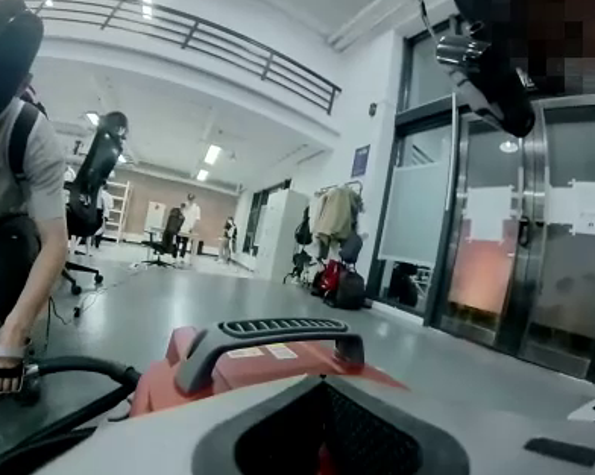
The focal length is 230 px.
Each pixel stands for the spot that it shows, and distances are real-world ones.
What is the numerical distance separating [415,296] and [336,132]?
297.3 cm

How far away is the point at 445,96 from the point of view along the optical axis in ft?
8.383

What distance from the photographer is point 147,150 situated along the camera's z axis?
18.999ft

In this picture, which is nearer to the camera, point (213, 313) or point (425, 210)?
point (213, 313)

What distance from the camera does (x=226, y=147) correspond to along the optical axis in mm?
5301

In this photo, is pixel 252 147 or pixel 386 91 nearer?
pixel 386 91

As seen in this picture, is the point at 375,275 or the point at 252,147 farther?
the point at 252,147

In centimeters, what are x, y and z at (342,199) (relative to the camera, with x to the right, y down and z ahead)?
(54.9, -47.8, 280.4)

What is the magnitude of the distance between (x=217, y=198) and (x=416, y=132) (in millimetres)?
6418

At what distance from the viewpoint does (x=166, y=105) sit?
3331mm

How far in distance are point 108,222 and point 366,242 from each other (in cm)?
781.5

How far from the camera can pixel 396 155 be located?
3.079 meters

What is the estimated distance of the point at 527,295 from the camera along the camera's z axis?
1.371 m

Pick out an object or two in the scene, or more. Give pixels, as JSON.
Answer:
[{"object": "black hose", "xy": [81, 366]}]

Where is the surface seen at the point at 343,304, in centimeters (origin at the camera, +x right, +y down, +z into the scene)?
(51.8, 75.3, 246.8)

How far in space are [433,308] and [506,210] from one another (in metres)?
1.249

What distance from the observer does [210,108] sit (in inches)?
131.17

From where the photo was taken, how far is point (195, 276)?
2738 millimetres
